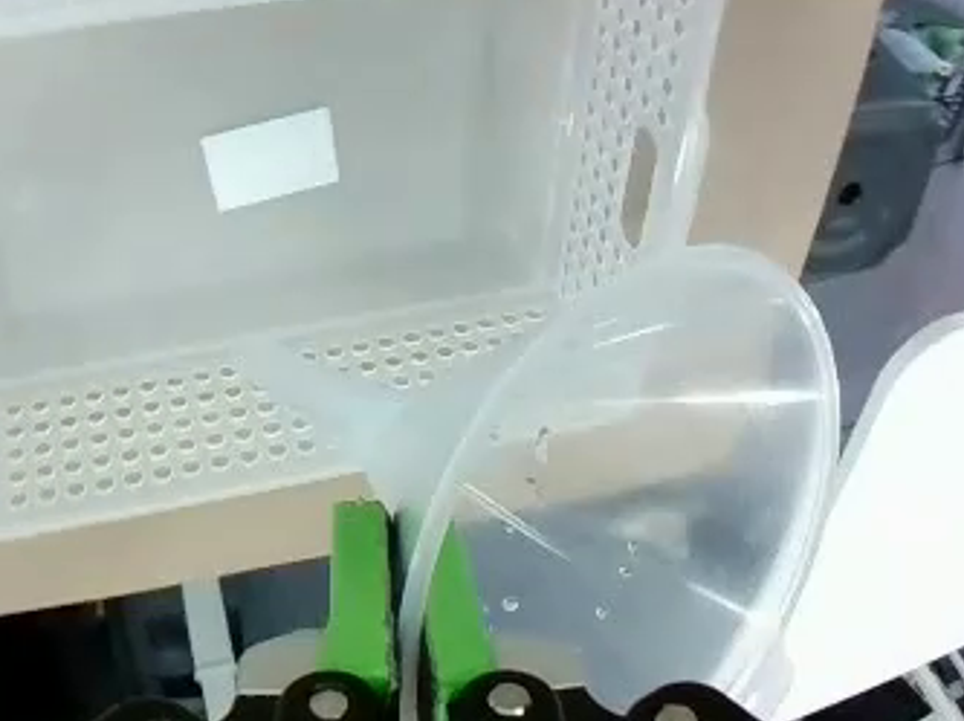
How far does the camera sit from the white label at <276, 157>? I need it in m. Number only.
0.406
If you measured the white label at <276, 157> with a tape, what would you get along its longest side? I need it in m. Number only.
0.051
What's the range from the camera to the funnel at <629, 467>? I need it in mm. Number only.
177
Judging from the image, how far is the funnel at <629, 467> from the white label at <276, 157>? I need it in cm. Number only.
25.7
